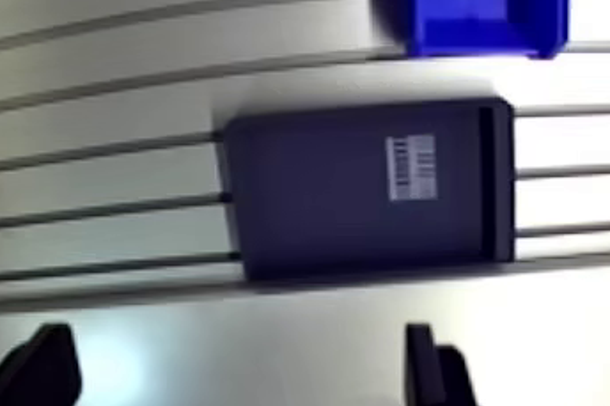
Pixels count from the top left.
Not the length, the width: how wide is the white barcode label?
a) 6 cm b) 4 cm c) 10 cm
b
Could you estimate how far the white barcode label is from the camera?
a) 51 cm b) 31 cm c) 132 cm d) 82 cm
a
